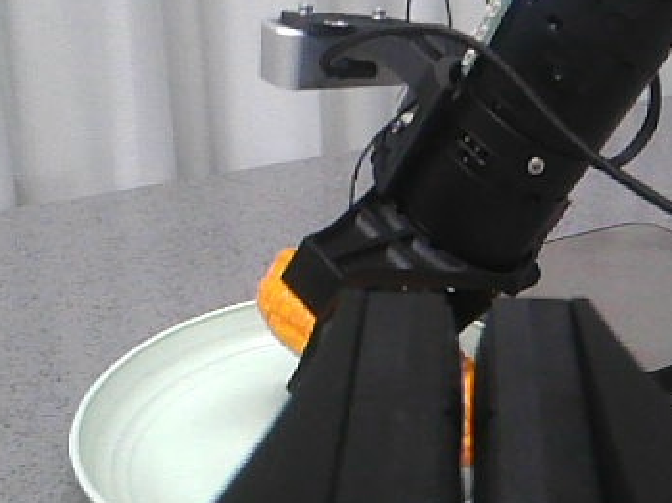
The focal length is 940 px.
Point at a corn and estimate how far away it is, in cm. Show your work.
Position in the image: (281, 300)
Edges: (270, 261), (300, 356)
Span in pixels = √((300 − 270)² + (356 − 261)²) = 100 px
True span ≈ 4.1 cm
Distance = focal length × true span ÷ span in pixels = 940 × 4.1 ÷ 100 = 38.5 cm
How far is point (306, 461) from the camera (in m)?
0.081
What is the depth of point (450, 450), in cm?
8.5
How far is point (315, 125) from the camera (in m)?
0.813
